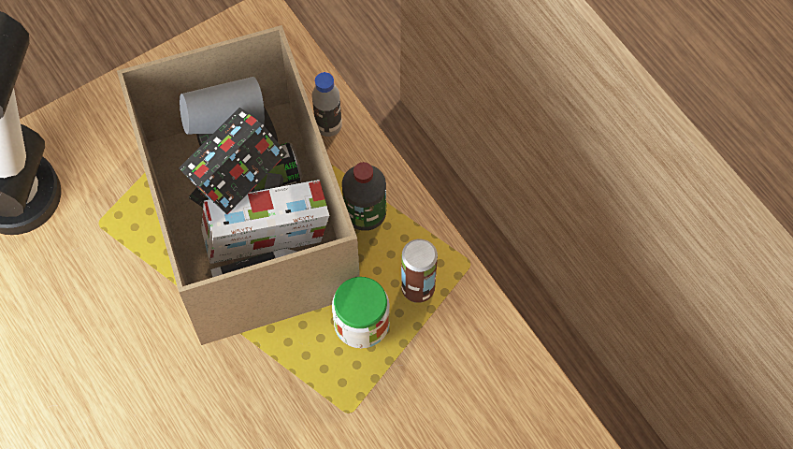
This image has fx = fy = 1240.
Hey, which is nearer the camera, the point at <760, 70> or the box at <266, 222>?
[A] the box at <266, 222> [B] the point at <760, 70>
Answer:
A
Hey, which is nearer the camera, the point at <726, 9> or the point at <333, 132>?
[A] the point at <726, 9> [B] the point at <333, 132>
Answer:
B
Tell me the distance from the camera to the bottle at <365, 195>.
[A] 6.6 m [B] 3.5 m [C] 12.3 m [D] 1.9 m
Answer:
D
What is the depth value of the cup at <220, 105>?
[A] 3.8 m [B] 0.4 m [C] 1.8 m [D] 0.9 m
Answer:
C
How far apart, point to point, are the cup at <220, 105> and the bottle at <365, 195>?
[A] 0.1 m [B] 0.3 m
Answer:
B
